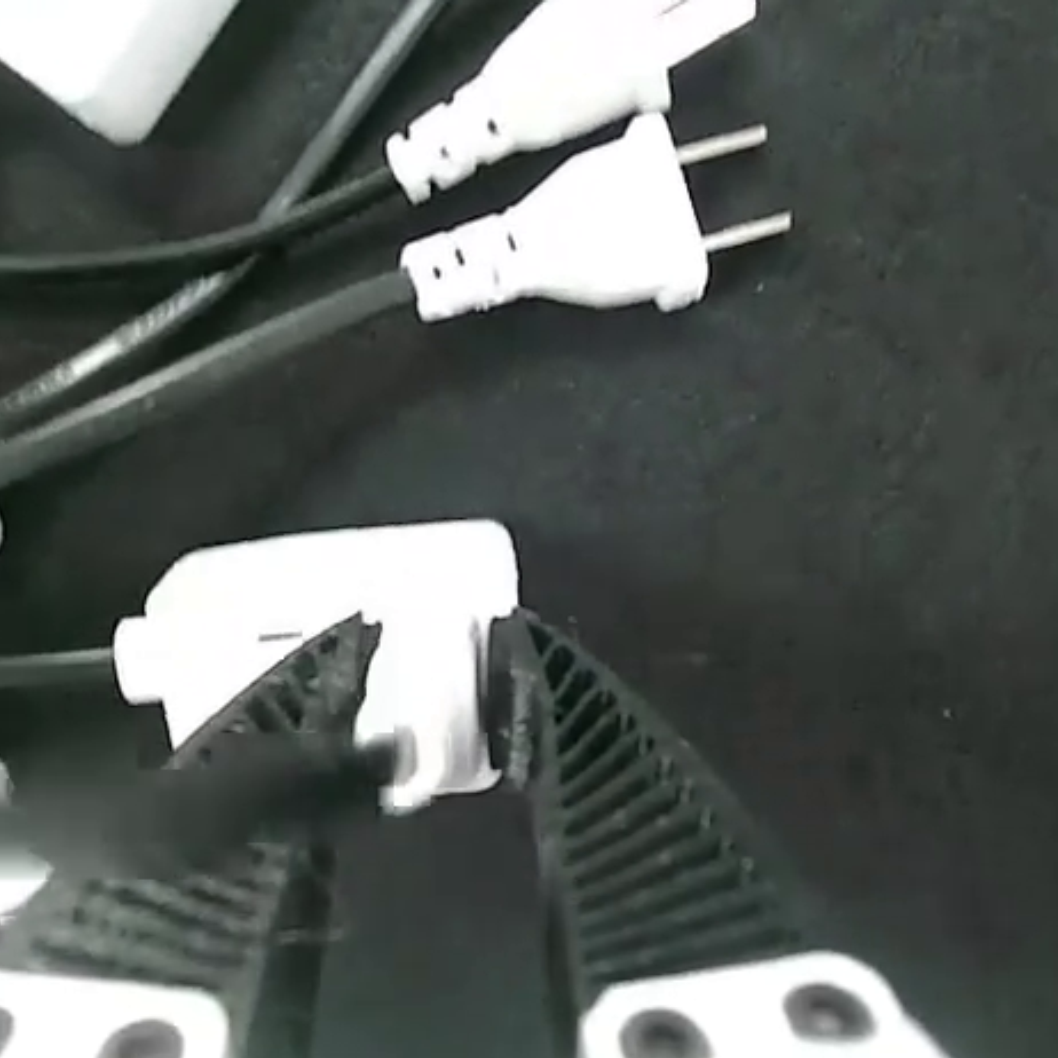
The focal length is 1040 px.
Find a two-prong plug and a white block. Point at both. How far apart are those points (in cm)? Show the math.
Two-prong plug: at (562, 250), depth ≈ 12.2 cm
White block: at (287, 614), depth ≈ 13.3 cm
Gap across the image ≈ 5.6 cm
Depth gap = 13.3 − 12.2 = 1.1 cm
Distance = √(gap across the image² + depth gap²) = √(5.6² + 1.1²) = 5.7 cm
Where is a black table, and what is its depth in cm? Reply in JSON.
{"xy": [962, 459], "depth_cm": 12.7}
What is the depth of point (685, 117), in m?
0.121
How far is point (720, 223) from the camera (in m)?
0.123
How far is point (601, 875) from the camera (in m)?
0.091
